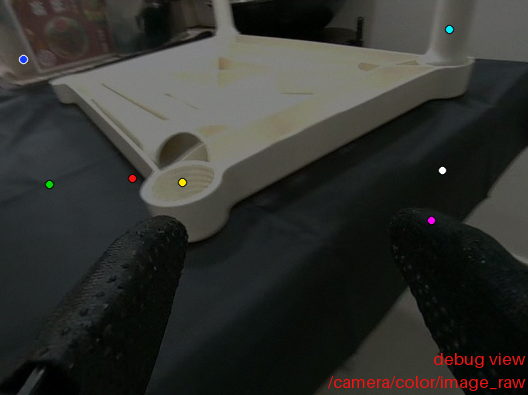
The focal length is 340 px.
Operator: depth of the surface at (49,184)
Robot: 34.3 cm
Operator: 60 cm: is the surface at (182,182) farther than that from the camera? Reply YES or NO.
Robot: NO
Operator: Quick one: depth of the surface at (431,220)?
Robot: 8.6 cm
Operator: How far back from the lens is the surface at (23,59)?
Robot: 78.4 cm
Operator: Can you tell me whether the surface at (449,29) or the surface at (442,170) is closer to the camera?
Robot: the surface at (442,170)
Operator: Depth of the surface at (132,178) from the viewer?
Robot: 33.0 cm
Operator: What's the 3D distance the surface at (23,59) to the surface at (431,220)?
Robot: 99.7 cm
